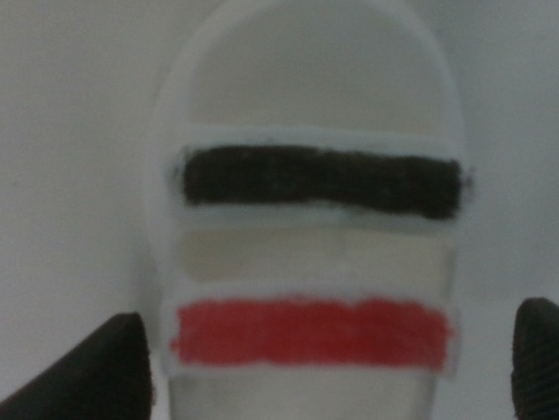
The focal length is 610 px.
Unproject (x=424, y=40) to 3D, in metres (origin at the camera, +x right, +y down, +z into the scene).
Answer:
(0.029, -0.033, 0.118)

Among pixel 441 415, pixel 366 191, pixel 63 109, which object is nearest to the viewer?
pixel 366 191

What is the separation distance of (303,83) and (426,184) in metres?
0.026

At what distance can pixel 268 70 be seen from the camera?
101 mm

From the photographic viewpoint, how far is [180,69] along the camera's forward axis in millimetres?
115

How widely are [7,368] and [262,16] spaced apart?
0.299 feet

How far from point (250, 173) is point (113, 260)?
0.048 m

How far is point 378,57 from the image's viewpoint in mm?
103

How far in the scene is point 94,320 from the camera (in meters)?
0.132

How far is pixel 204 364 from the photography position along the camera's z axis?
0.311 feet

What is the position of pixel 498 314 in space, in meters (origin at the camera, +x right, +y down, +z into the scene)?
(0.049, 0.024, 0.136)

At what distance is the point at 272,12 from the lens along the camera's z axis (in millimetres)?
106

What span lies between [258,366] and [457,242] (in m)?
0.054

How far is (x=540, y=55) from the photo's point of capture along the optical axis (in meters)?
0.120

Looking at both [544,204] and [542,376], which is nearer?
[542,376]

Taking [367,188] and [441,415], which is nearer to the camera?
[367,188]

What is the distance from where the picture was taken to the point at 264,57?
10.2 centimetres

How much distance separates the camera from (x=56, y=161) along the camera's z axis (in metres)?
0.122

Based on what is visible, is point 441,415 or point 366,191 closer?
point 366,191

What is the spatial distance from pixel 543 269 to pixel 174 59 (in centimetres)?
9.1

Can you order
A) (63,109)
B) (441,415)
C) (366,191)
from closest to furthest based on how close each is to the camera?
(366,191) < (63,109) < (441,415)

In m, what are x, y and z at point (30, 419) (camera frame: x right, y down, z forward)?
(-0.033, 0.028, 0.084)

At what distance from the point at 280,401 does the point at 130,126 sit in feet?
0.200
